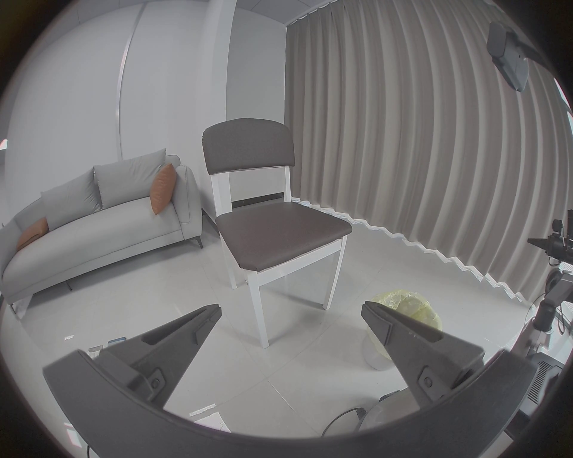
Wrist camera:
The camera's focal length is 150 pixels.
- How far is the point at (407, 203) from me, looking through this camera?
- 119.1 cm
- How far is the point at (375, 107) from me, looking through this camera?
- 109.6 cm
- How far is the point at (157, 148) from me, looking through this camera?
- 119.7 cm
- How far is the point at (371, 345) from me, looking through this camera?
- 49.4 cm
- How far is the point at (360, 136) from me, looking through this camera?
- 132.5 cm
- How far is the point at (369, 214) from me, looking through this camera?
- 151.5 cm
